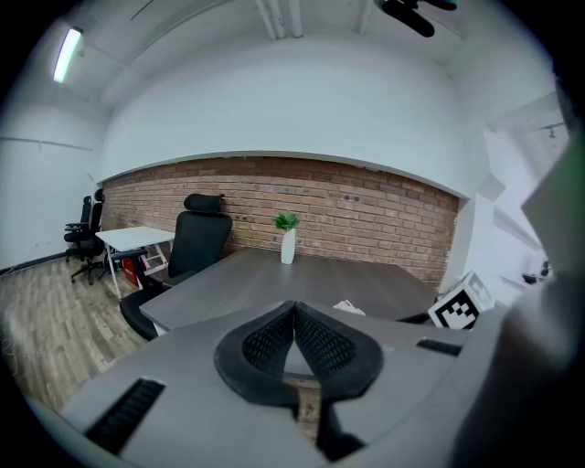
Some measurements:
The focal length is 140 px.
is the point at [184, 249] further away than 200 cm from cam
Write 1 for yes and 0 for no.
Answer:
0
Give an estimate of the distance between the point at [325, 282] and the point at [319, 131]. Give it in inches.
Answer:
Looks like 35 in.
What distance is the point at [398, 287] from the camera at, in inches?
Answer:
23 in from the camera.
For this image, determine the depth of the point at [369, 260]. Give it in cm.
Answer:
95 cm.
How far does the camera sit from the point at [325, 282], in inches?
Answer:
About 24 in.
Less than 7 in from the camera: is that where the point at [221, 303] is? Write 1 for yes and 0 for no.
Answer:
0
